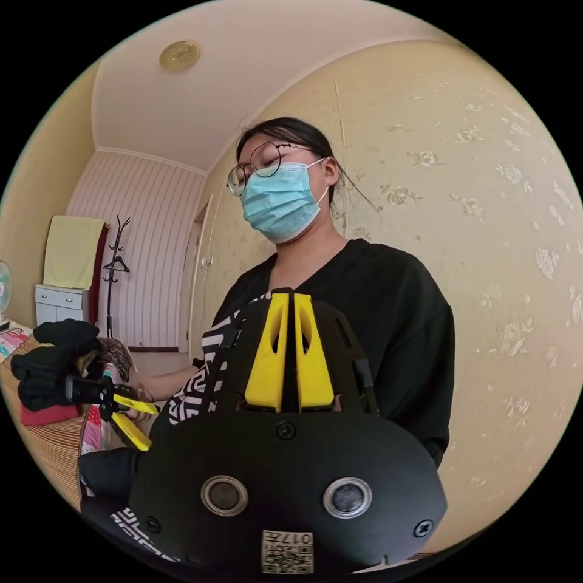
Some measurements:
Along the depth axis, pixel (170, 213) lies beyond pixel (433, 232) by 1.91 m.
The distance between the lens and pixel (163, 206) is 2.13 m.
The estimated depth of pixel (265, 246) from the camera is 0.84 m.
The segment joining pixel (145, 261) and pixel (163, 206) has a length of 0.97 m.
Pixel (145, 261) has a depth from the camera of 2.06 m.
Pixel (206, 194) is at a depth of 2.25 m.
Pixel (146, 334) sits 2.16 m from the camera.
